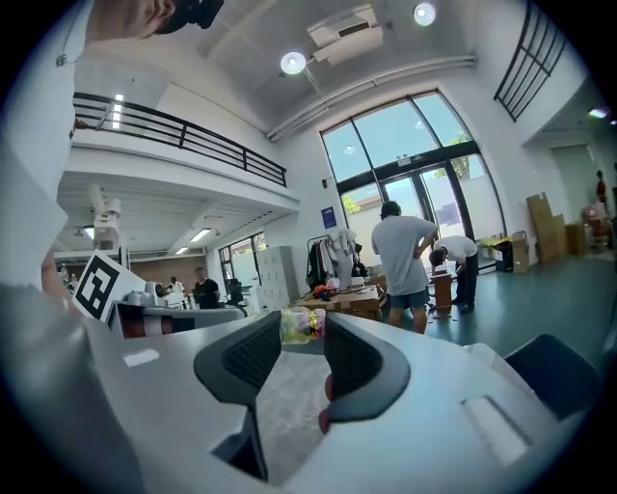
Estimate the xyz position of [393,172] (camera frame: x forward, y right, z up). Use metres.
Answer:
(2.688, 1.885, 1.523)

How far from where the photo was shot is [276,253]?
3.49m

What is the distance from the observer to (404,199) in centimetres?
266.9

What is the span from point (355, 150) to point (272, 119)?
2658 millimetres

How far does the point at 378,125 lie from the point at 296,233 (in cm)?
340.0

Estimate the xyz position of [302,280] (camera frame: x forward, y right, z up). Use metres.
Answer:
(3.627, -0.101, -0.945)

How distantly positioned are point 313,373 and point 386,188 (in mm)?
3391

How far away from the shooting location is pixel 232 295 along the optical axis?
15.609 feet

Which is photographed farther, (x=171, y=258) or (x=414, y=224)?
(x=171, y=258)

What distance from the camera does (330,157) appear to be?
3.45 meters

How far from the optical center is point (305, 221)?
3.56 m

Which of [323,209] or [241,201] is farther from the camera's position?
[323,209]

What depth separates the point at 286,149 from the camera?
12.494 feet

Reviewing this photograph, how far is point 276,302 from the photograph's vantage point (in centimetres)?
350.9

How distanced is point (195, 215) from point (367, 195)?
385.3 cm

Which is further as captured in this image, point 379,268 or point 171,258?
point 171,258

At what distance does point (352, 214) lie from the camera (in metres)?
3.25
